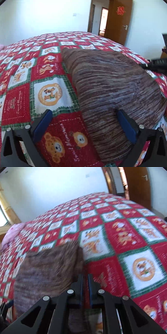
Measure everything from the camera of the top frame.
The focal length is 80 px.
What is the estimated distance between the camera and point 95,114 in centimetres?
9.3

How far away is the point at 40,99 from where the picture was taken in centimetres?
12.8

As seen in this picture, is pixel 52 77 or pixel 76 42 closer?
pixel 52 77

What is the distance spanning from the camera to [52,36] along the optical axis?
2.109 ft

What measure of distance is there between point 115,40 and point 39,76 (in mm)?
2612

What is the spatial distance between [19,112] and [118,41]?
2.61m

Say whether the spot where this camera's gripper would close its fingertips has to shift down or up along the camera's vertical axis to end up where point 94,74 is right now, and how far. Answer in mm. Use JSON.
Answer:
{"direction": "up", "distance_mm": 55}

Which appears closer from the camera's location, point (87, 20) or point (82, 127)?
point (82, 127)

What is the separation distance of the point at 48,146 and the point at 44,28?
219.0 cm

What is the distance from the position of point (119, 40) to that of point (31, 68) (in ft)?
8.19

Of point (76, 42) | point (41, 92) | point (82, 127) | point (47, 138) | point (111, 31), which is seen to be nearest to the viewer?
point (47, 138)

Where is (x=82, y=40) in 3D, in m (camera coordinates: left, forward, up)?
(0.006, 0.504, 0.311)

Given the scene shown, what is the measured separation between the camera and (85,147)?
7.6 centimetres

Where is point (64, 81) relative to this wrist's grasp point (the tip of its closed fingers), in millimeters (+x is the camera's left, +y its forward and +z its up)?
(43, 40, 45)

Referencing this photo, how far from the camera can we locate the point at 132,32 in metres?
1.47

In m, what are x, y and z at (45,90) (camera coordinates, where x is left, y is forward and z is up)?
(0.077, 0.144, -0.014)

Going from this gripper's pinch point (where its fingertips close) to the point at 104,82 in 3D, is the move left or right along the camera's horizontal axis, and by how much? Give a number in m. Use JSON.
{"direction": "right", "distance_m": 0.031}

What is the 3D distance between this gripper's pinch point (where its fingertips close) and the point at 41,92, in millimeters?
89

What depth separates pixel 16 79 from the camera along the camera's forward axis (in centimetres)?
16.2

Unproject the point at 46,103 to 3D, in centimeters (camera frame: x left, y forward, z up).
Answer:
(6.4, 12.2, -3.5)

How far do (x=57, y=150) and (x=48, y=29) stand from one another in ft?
7.21

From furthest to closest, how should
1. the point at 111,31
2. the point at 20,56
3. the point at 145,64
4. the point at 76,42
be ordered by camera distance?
1. the point at 111,31
2. the point at 76,42
3. the point at 20,56
4. the point at 145,64

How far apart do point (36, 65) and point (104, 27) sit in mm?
4520

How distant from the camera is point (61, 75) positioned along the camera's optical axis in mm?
183

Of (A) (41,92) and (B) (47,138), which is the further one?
(A) (41,92)

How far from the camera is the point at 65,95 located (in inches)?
5.56

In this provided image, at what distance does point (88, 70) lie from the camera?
0.428 ft
